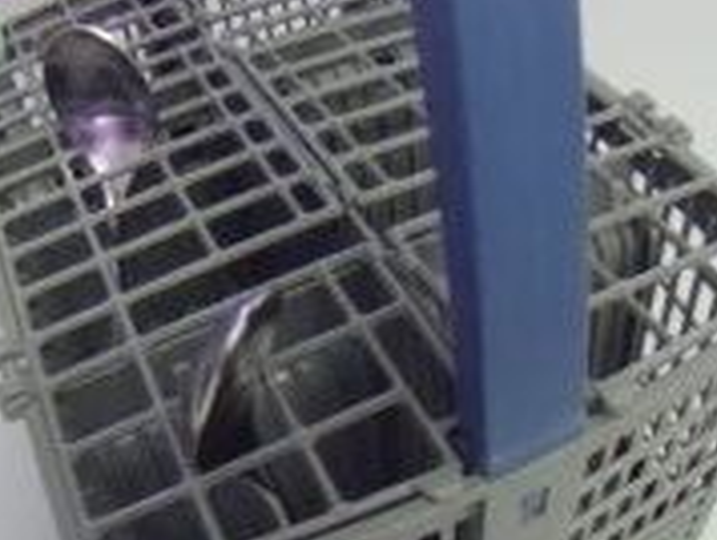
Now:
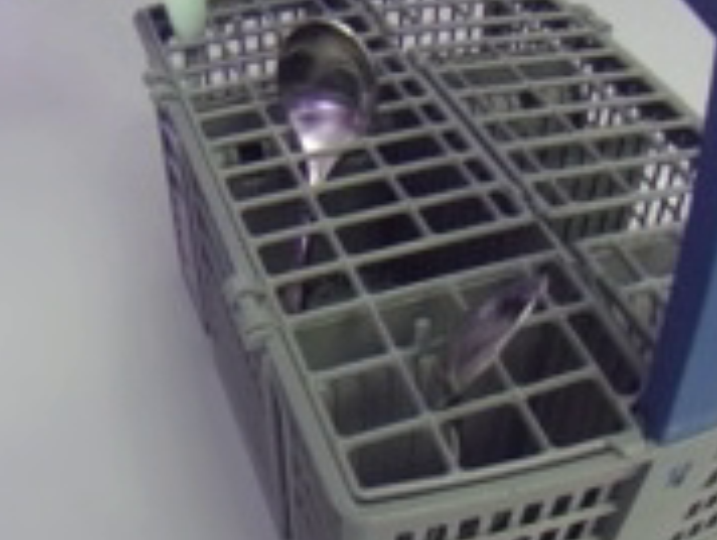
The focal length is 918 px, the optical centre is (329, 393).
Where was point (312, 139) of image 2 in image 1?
[100, 159]
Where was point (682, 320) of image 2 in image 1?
[466, 319]
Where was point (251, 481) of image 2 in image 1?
hidden
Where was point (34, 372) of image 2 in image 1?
out of view
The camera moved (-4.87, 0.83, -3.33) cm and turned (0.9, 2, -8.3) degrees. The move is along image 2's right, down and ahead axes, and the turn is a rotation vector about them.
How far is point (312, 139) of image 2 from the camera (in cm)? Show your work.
Same point in image 1: (100, 159)
Lens distortion: too large to triangulate
Depth ≈ 23.6 cm
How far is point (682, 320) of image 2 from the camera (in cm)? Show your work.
Same point in image 1: (466, 319)
Lens distortion: too large to triangulate
Depth ≈ 15.7 cm
